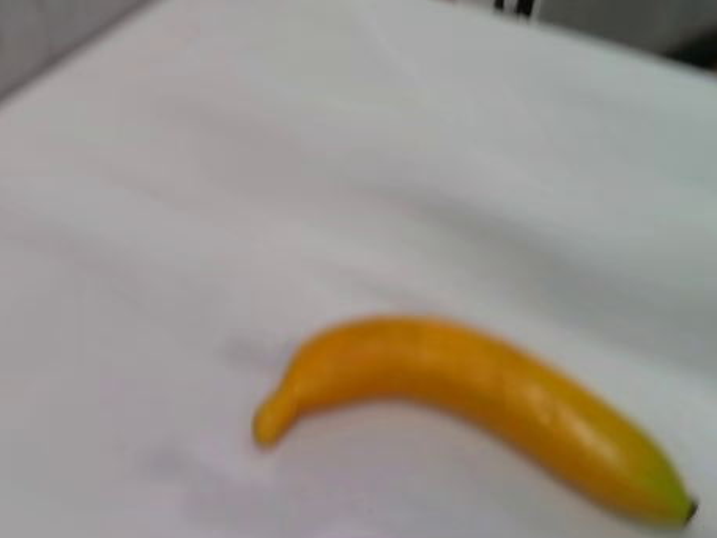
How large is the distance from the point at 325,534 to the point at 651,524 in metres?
0.15

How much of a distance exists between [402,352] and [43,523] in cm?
18.6

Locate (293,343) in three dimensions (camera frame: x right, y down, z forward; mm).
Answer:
(-35, 41, 526)

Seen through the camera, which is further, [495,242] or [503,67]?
[503,67]

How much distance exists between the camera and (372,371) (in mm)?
473

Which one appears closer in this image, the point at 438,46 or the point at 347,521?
the point at 347,521

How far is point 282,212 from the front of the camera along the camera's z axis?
603mm

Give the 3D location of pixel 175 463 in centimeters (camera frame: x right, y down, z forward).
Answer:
(-8.9, 9.5, 46.4)

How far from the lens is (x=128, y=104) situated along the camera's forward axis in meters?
0.67

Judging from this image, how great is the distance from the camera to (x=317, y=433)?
48.3 centimetres

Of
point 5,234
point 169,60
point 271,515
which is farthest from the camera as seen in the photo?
point 169,60

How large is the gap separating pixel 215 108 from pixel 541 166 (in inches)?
9.05

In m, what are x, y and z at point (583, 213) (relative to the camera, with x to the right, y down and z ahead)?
(0.142, -0.035, 0.621)

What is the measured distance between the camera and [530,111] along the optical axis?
69.6 centimetres

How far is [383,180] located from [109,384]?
0.23 m

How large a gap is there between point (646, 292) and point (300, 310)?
202 millimetres

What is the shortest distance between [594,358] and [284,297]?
0.17 meters

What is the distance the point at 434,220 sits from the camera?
608mm

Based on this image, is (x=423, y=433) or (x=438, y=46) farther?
(x=438, y=46)

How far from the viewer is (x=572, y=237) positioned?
23.79 inches

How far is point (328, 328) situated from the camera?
48.8 cm

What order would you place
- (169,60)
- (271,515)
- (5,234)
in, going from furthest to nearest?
1. (169,60)
2. (5,234)
3. (271,515)

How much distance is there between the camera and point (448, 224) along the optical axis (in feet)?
1.99
